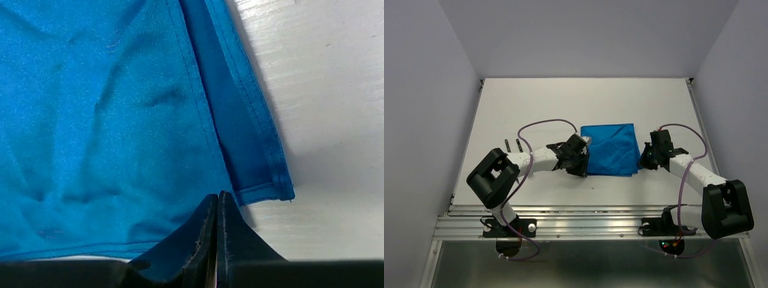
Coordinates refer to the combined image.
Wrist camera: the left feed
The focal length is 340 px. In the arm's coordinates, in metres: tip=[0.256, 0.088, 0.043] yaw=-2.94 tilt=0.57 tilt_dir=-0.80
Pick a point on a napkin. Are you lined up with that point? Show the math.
Napkin: at (74, 103)
Going straight down, the gripper lands at: (232, 183)
Gap right in the picture ≈ -0.086 m
Gap up in the picture ≈ 0.034 m
Picture right, in the arm's axes = (cos(yaw), sin(yaw)) = (cos(-2.94), sin(-2.94)) = (-0.980, -0.200)
Picture up, in the arm's axes = (-sin(yaw), cos(yaw)) = (0.200, -0.980)
Move = gap right × picture right + gap up × picture up = -0.086 × (-0.980, -0.200) + 0.034 × (0.200, -0.980) = (0.091, -0.016) m
New position = tip + move = (0.256, 0.088) + (0.091, -0.016) = (0.347, 0.072) m
Distance to move = √(0.091² + (-0.016)²) = 0.092 m
Lined up (within 0.02 m)? 0.092 ≥ 0.02, so no
